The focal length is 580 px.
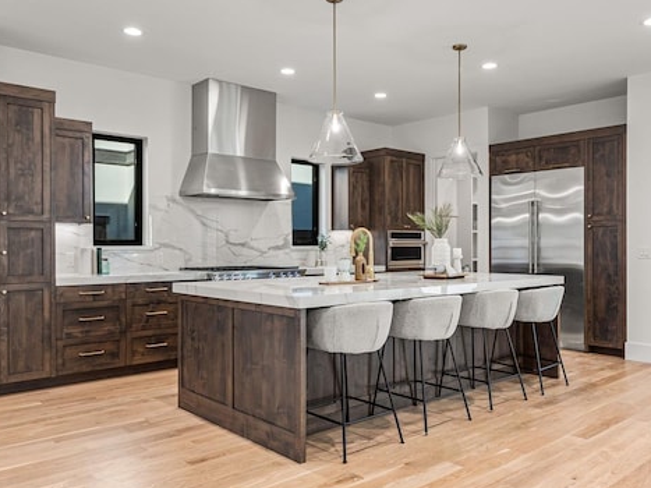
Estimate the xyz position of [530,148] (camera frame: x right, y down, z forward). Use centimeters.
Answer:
(231, -108, 645)

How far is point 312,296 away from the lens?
116 inches

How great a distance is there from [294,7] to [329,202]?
3.51m

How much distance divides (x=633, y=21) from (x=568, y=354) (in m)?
3.26

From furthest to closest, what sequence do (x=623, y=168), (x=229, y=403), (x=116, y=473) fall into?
(x=623, y=168), (x=229, y=403), (x=116, y=473)

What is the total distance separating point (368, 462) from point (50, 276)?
3.00 m

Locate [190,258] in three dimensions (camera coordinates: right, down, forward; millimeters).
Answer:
(-1378, 149, 5940)

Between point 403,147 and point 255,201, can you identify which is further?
point 403,147

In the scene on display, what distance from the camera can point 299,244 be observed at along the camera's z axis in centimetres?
705

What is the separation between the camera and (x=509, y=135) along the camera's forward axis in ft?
23.8

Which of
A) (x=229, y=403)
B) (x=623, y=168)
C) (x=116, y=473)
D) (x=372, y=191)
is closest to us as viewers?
(x=116, y=473)

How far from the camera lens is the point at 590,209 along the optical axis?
5.95 meters

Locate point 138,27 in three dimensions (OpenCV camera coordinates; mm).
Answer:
(-1411, -1641, 4412)

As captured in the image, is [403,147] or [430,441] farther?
[403,147]

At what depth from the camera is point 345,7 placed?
158 inches

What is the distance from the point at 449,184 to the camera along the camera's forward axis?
298 inches

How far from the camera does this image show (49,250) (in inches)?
181

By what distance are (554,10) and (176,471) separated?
12.5 feet

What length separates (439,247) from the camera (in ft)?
14.8

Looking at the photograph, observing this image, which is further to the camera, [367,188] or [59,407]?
[367,188]

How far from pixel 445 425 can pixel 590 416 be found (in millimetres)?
1003

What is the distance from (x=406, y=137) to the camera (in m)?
7.97

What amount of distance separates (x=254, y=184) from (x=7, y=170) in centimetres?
226
